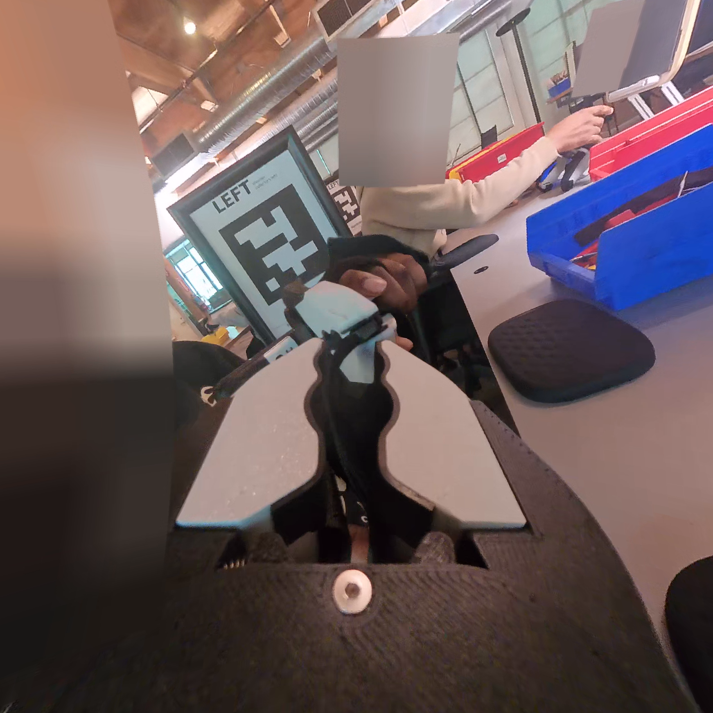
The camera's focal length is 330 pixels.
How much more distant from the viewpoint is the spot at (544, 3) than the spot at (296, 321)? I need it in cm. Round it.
~461 cm.
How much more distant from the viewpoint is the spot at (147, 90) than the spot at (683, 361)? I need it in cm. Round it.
~356 cm.
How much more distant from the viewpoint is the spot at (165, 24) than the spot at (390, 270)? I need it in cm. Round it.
~315 cm.
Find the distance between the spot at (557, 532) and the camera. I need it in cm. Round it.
~6 cm.
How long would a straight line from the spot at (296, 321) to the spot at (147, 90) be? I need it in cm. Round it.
~528 cm.
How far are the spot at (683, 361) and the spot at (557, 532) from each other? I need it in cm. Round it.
~34 cm.
